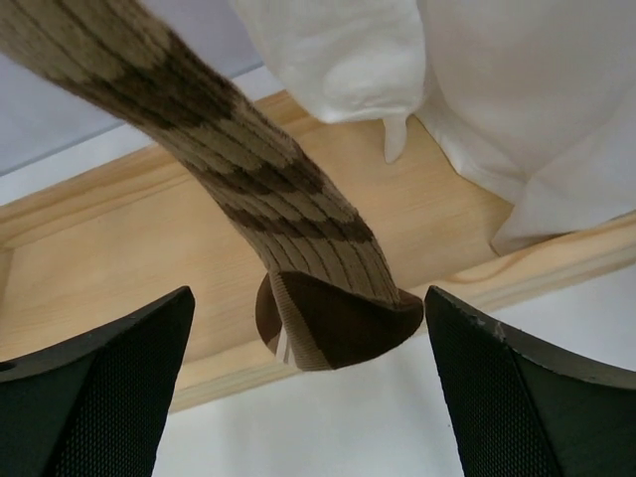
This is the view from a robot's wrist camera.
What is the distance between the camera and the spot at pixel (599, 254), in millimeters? around 225 mm
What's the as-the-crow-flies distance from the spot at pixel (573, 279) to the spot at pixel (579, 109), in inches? around 4.6 in
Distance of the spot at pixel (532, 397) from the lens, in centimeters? around 7.9 cm
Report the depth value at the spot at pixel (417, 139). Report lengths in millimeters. around 344 mm
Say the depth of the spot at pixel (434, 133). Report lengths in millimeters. around 332 mm
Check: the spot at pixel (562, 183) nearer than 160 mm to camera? no
